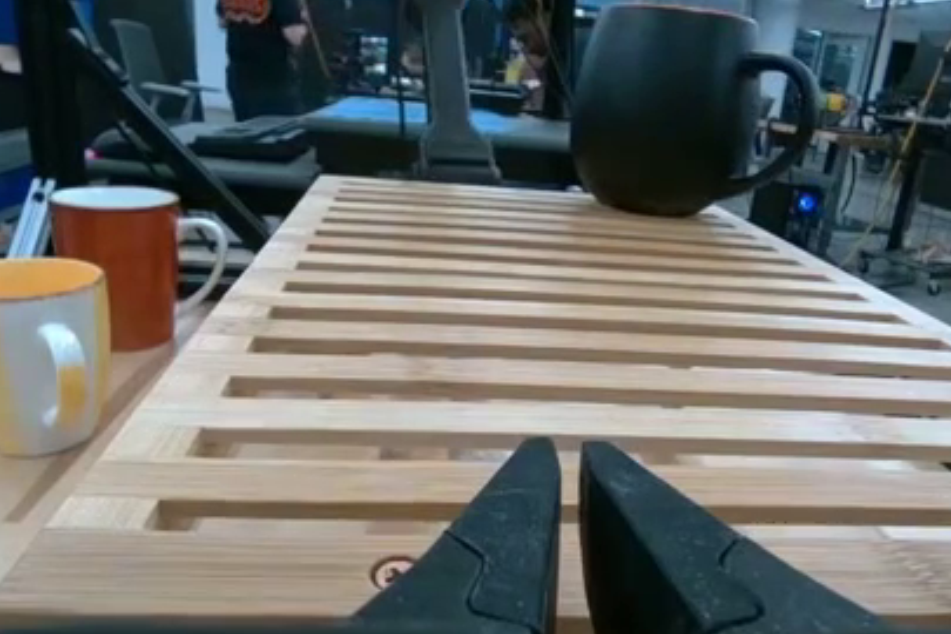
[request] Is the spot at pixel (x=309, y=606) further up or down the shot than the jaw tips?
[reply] down
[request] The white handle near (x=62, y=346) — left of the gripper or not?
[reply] yes
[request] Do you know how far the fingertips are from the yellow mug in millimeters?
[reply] around 411 mm
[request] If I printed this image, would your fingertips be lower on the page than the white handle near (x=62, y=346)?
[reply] yes
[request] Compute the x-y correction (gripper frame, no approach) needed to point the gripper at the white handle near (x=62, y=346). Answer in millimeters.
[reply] 257 mm left, 97 mm down
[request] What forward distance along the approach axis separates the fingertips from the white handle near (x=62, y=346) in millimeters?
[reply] around 302 mm
